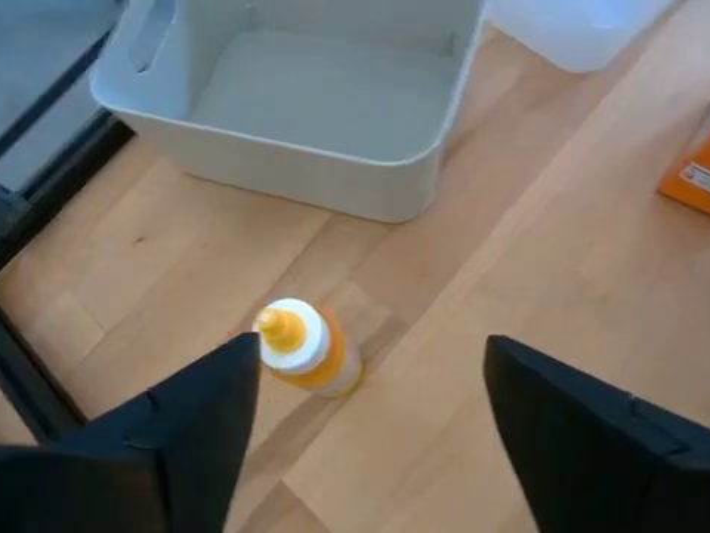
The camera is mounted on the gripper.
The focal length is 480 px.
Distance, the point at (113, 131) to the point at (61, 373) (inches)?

6.6

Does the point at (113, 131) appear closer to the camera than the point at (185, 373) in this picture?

no

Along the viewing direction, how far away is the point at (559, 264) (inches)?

10.6

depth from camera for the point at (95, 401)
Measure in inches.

10.9

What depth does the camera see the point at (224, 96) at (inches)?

13.2

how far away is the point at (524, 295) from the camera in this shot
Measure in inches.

10.5

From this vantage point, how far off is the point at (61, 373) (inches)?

11.3

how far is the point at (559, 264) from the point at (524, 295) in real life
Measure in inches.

1.0

